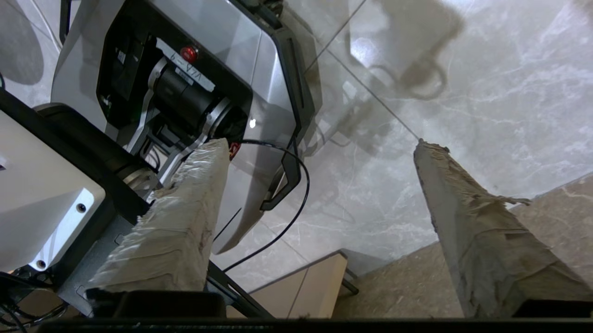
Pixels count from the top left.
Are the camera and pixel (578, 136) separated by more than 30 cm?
Yes.

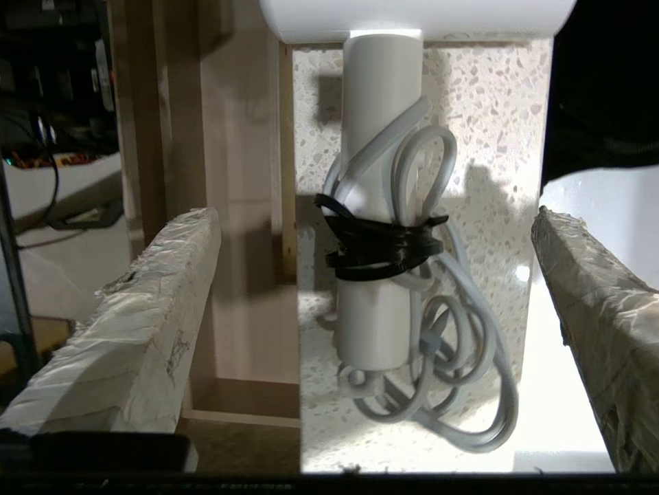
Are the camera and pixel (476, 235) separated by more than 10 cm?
Yes.

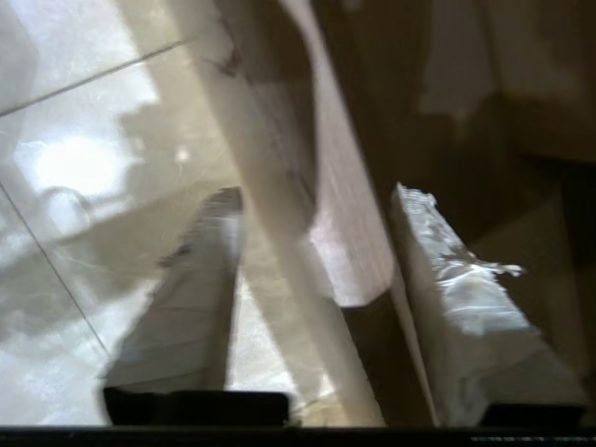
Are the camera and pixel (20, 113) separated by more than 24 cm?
Yes.

